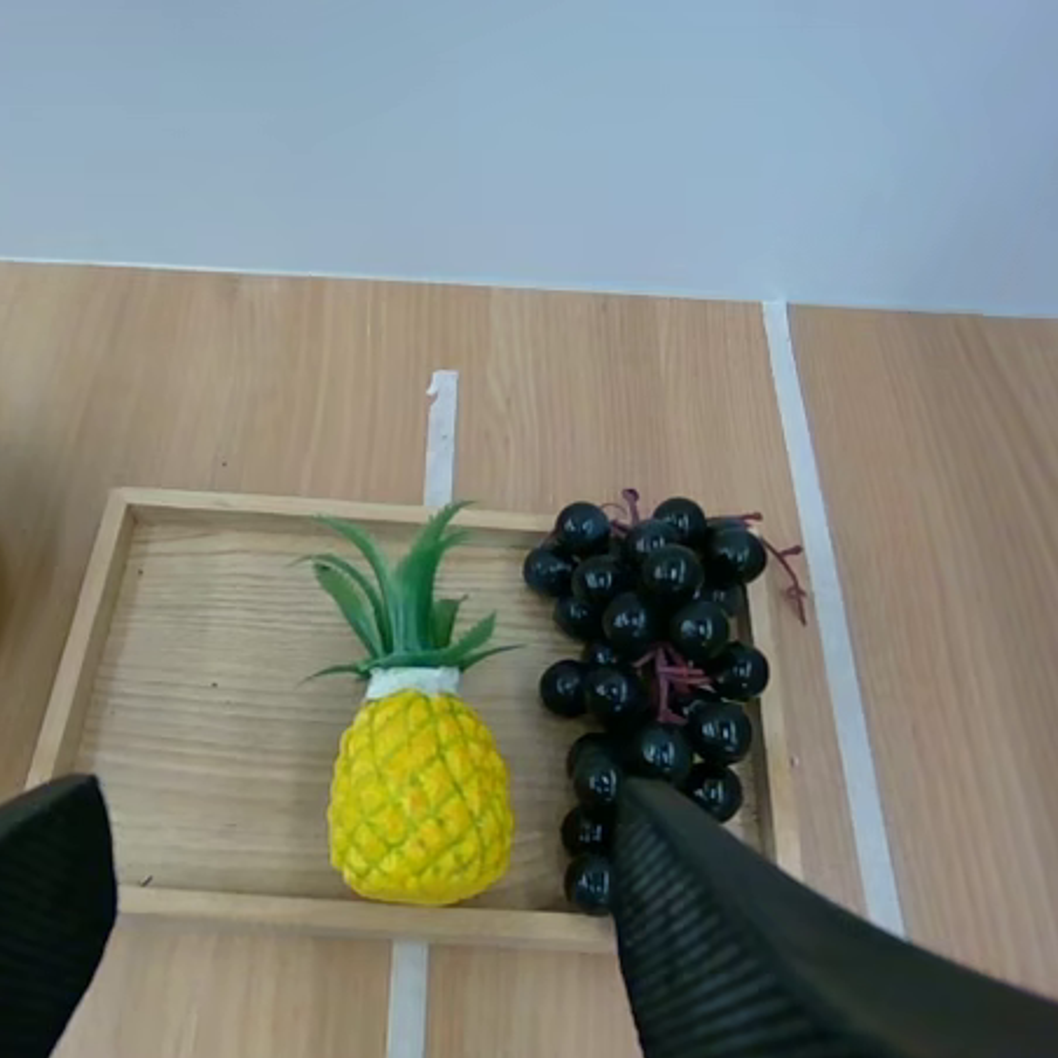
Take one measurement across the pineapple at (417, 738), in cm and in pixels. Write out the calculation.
Real size ≈ 10.8 cm
Edge pixels: (405, 556), (429, 904)
Apparent size = √((429 - 405)² + (904 - 556)²) = 349 px
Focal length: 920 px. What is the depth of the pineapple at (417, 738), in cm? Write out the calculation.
Depth = focal length × real size / apparent size = 920 × 10.8 / 349 = 28.5 cm
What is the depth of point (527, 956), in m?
0.305
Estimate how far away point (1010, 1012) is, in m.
0.061
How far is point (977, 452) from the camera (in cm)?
41.5
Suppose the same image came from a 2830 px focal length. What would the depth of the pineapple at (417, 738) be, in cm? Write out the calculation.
Depth = focal length × real size / apparent size = 2830 × 10.8 / 349 = 87.6 cm
